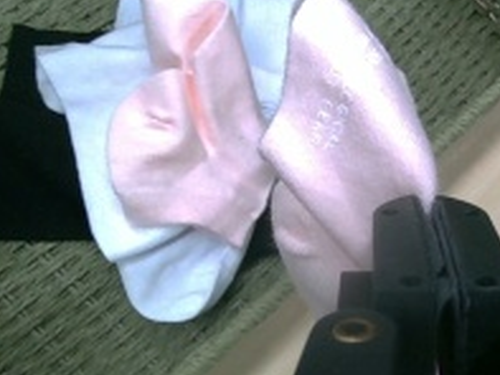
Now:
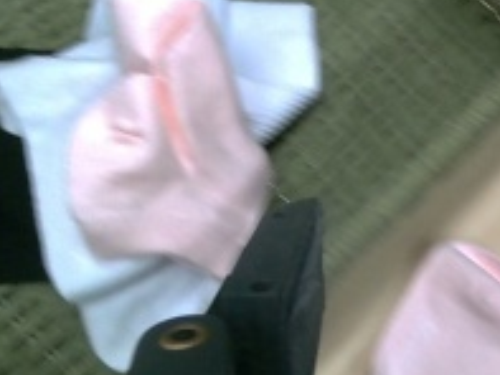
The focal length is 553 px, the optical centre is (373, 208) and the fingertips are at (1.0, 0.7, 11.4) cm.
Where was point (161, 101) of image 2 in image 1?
[189, 93]
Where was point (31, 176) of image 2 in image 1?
[74, 151]
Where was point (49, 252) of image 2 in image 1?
[93, 218]
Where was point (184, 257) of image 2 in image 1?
[206, 227]
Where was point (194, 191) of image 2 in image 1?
[216, 171]
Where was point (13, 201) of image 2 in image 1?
[58, 171]
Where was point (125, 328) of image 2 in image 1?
[154, 284]
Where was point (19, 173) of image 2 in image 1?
[62, 147]
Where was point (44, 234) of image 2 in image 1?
[88, 203]
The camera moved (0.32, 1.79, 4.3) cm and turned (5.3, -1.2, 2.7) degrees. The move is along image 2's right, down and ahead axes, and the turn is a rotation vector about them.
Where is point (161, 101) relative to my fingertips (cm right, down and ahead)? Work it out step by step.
In image 1: (189, 93)
Lens distortion: small
With the camera's turn undone = (189, 93) rotated by (-5.3, 1.2, -2.7) degrees = (200, 154)
Disparity in y = 154 − 101 = 53 px
Pixels from centre = 154 − 208 = -54 px
Depth = (focal length × move down − pixels from centre × move ahead) ÷ disparity = (553 × 1.79 − (-54) × 4.3) ÷ 53 = (989.87 − (-232.2)) ÷ 53 = 1222.07 ÷ 53 = 23.1 cm
Right of the camera = (x − centre x) × depth ÷ focal length = (161 − 373) × 23.1 ÷ 553 = -8.9 cm
Down from the camera = (y − centre y) × depth ÷ focal length = (101 − 208) × 23.1 ÷ 553 = -4.5 cm
From the fingertips = (right, down, depth) − fingertips = (-8.9, -4.5, 23.1) − (1.0, 0.7, 11.4) = (-9.9, -5.2, 11.7) cm
Between the fingers? no
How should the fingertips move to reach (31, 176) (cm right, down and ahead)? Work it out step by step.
In image 1: (74, 151)
Lens distortion: small
With the camera's turn undone = (74, 151) rotated by (-5.3, 1.2, -2.7) degrees = (89, 216)
Disparity in x = 89 − 31 = 58 px
Pixels from centre = 89 − 373 = -284 px
Depth = (focal length × move right − pixels from centre × move ahead) ÷ disparity = (553 × 0.32 − (-284) × 4.3) ÷ 58 = (176.96 − (-1221.2)) ÷ 58 = 1398.16 ÷ 58 = 24.1 cm
Right of the camera = (x − centre x) × depth ÷ focal length = (31 − 373) × 24.1 ÷ 553 = -14.9 cm
Down from the camera = (y − centre y) × depth ÷ focal length = (176 − 208) × 24.1 ÷ 553 = -1.4 cm
From the fingertips = (right, down, depth) − fingertips = (-14.9, -1.4, 24.1) − (1.0, 0.7, 11.4) = (-15.9, -2.1, 12.7) cm
Between the fingers? no
